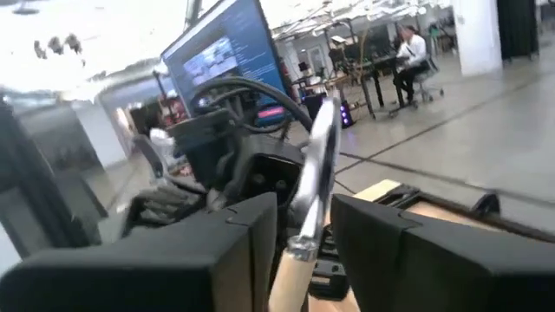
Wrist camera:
Question: In this image, is the point at (117, 97) over 700 cm away from the camera? (yes/no)
Answer: no

Question: I want to know how far the point at (356, 142) is from the camera.
Answer: 428 cm, roughly.

Question: Which is at less depth: the point at (442, 142) or the point at (491, 99)?
Answer: The point at (442, 142), by the look of it.

Question: Which has the lower depth value, the point at (432, 149) or the point at (317, 58)?
Answer: the point at (432, 149)

Question: Can you estimate how far the point at (317, 58) is from the point at (117, 97)?
Answer: That's roughly 350 cm.

Question: The point at (402, 48) — depth?
Answer: Depth: 498 cm.

